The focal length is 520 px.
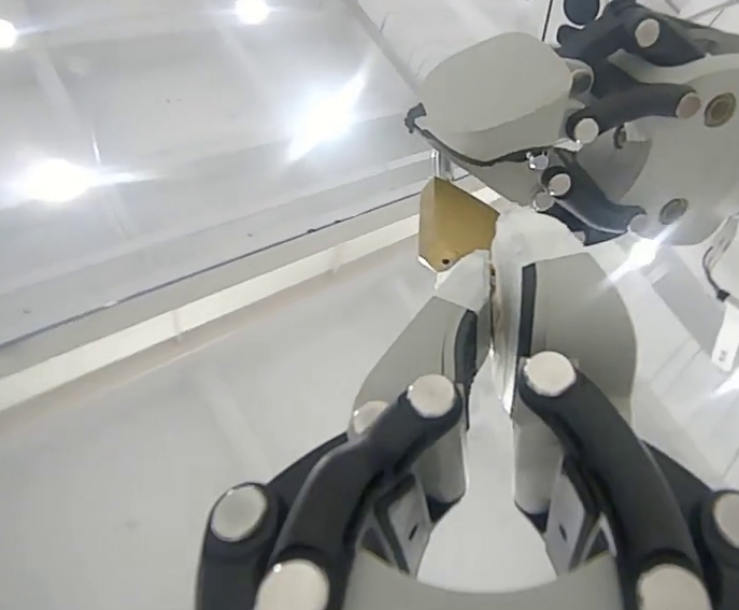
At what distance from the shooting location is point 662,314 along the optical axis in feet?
12.709

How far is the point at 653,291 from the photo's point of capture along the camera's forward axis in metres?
3.935

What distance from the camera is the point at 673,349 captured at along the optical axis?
3842 millimetres

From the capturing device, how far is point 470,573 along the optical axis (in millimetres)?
2455

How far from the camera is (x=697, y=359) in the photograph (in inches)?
149.39
